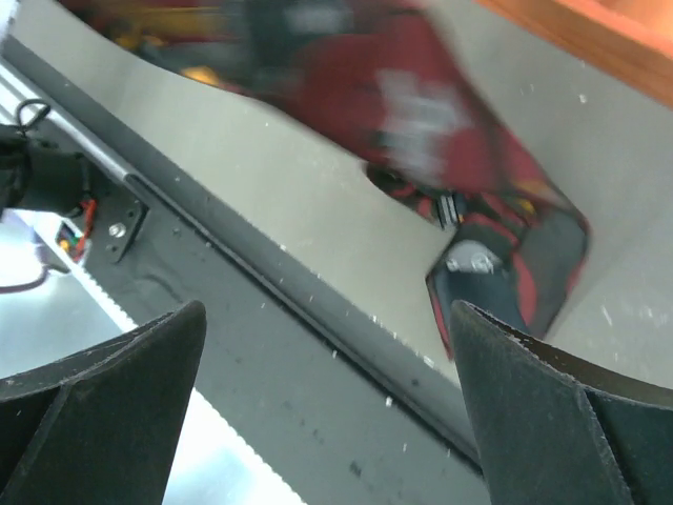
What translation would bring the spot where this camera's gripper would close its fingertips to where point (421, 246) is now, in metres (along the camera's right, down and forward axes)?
(0.063, -0.027, 0.141)

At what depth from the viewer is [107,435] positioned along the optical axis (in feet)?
0.276

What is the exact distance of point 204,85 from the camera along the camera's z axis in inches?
14.64

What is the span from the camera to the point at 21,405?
0.061 m

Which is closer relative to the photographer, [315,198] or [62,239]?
[315,198]

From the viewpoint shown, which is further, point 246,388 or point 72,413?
point 246,388

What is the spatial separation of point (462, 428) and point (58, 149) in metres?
0.442

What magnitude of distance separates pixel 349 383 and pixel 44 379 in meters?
0.254

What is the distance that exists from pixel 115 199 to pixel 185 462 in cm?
26.1

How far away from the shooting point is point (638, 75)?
8.71 inches

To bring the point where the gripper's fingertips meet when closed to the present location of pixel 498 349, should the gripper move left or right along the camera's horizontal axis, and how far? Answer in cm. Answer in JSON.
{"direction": "right", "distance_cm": 4.6}

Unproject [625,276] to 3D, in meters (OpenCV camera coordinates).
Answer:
(0.170, 0.012, 0.239)

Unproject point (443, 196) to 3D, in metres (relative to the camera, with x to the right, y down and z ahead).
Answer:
(0.072, -0.040, 0.276)

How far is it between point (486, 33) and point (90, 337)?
1.495 feet

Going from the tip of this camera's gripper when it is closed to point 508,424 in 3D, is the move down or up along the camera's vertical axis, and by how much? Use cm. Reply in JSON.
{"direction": "down", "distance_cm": 2.1}

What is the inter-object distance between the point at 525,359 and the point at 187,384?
9.8 centimetres

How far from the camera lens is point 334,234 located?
318mm

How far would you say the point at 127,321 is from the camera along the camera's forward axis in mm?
403

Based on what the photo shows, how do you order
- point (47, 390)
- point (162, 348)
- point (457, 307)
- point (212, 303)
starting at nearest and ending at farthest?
point (47, 390), point (162, 348), point (457, 307), point (212, 303)

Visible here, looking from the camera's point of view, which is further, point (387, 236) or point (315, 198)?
point (315, 198)

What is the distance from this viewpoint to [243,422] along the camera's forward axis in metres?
0.347

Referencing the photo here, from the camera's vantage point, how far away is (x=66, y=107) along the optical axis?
1.502ft

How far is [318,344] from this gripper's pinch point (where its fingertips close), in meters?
0.183

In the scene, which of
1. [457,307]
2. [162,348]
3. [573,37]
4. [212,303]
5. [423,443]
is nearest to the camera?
[162,348]

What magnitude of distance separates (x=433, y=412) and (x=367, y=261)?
0.388 ft

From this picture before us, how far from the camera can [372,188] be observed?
30.5 centimetres

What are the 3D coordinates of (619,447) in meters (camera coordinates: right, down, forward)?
(0.043, 0.029, 0.062)
